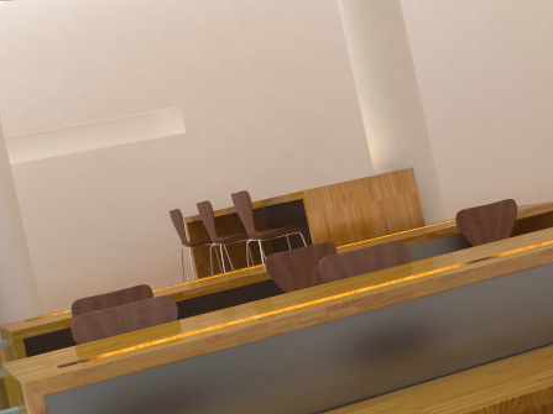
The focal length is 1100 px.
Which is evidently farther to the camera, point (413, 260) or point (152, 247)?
point (152, 247)

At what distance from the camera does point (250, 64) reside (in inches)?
414

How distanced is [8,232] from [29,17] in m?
2.76

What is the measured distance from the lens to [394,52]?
24.4 ft

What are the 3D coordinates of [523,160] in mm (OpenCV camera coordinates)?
(2061, -392, 9017)

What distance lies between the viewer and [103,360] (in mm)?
3211

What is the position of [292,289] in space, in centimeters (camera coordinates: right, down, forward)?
(8, 42, 556)

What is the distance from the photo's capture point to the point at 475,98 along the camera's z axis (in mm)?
9559

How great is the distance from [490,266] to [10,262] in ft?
16.6

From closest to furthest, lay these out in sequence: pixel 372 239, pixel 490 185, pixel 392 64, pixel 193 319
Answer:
pixel 193 319
pixel 372 239
pixel 392 64
pixel 490 185

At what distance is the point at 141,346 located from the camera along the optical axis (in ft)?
11.2

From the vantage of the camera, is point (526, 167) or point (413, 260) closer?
point (413, 260)

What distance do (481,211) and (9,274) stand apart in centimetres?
359

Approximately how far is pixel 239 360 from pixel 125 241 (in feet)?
22.6

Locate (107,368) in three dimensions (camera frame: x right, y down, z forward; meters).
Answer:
(-0.48, 0.46, 3.14)

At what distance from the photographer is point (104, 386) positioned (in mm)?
3152

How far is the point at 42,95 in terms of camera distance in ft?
32.5

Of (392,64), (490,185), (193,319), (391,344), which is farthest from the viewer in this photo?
(490,185)

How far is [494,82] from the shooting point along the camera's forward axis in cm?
921

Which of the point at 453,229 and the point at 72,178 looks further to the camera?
the point at 72,178

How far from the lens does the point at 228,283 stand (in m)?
5.73

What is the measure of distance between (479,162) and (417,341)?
6.47 m

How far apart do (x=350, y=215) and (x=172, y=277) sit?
12.1ft
